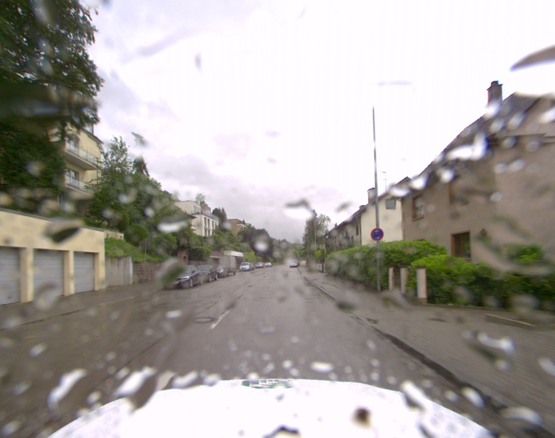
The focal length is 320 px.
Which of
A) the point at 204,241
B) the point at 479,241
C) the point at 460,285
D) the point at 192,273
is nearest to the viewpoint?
the point at 460,285

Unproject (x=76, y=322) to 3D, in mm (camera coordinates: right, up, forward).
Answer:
(-6108, -3088, 8962)

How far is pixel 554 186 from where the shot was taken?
13977mm

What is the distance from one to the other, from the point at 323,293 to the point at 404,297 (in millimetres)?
3840

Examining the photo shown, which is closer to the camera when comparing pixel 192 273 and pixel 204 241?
pixel 192 273

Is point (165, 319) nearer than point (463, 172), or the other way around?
point (165, 319)

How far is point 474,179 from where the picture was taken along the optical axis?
15578 millimetres

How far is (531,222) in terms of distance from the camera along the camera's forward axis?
45.2ft

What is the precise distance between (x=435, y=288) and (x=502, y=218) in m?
5.60

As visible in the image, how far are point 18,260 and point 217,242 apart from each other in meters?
47.4

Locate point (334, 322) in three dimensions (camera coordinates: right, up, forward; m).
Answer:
(1.38, -2.51, 7.55)

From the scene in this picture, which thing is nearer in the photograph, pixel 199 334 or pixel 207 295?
pixel 199 334

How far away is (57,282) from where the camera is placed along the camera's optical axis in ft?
49.1

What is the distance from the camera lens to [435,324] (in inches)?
267

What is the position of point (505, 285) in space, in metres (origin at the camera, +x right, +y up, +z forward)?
(7.86, -2.31, 11.14)

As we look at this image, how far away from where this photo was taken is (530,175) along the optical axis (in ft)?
46.0

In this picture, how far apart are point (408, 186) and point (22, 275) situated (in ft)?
72.9

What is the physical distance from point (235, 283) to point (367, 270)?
9.77m

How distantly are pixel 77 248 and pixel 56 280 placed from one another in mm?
2057

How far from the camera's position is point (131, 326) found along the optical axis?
7567 mm

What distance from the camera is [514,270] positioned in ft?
37.1

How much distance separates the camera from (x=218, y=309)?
9.68 m

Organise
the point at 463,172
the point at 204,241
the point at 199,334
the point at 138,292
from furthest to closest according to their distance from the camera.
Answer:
1. the point at 204,241
2. the point at 138,292
3. the point at 463,172
4. the point at 199,334
